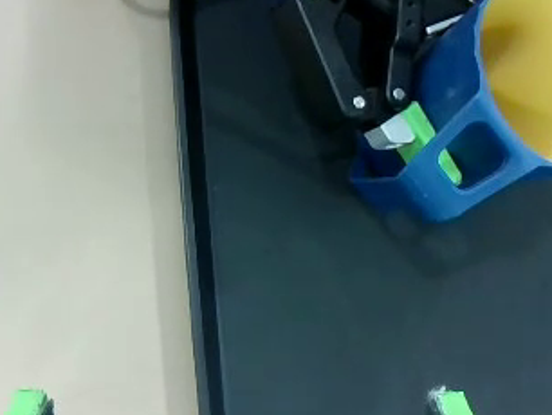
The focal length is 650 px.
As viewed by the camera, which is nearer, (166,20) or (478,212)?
(166,20)

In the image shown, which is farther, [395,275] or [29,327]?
[395,275]

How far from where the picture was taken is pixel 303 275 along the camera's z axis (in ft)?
1.03

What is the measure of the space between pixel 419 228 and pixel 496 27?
11.6cm

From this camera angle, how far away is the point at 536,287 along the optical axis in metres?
0.35

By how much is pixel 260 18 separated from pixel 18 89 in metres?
0.13

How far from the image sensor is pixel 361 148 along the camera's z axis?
315 millimetres

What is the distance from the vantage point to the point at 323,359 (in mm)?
310

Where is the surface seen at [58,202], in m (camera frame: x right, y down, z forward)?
(-0.100, -0.002, 0.288)

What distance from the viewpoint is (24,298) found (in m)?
0.28

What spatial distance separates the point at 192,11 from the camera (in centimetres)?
32.1

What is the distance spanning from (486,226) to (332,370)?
0.12m

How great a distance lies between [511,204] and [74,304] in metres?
0.24

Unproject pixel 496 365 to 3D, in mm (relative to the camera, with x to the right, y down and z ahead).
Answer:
(123, 86, 338)

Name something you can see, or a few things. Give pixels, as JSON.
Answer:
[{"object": "mug", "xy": [504, 110]}]

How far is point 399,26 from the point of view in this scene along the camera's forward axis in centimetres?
25.6

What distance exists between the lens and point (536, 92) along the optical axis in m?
0.28

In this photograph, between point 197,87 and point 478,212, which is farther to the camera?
point 478,212
